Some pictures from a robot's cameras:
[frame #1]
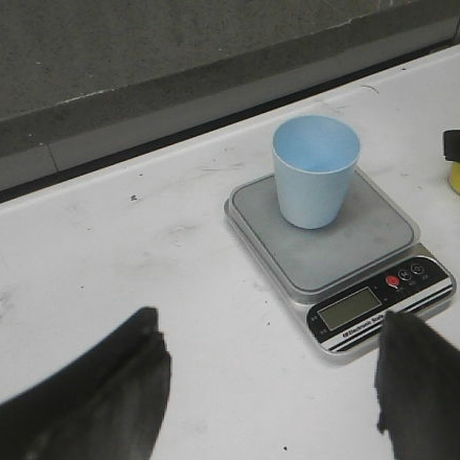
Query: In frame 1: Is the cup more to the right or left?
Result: right
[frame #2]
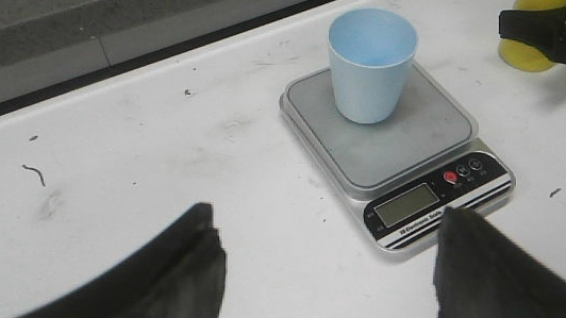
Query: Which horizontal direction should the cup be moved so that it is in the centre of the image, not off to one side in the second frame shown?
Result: left
